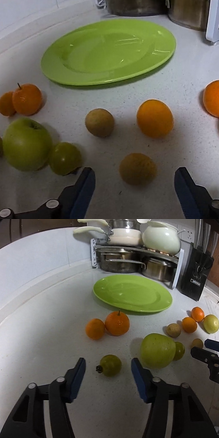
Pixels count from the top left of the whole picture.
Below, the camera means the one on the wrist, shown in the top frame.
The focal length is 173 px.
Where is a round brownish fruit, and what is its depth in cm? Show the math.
Position in the image: (138, 169)
Opposite edges: (124, 158), (151, 181)
Size in the image = √((151 − 124)² + (181 − 158)²) = 35 px
Physical size ≈ 2.7 cm
Distance = focal length × physical size ÷ size in the image = 173 × 2.7 ÷ 35 = 13.3 cm
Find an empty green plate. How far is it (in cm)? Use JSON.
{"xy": [65, 72], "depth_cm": 21.7}
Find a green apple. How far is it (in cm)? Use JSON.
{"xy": [27, 144], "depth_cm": 11.9}
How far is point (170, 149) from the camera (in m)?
0.153
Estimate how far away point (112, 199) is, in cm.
12.8
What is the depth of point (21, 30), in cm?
35.3
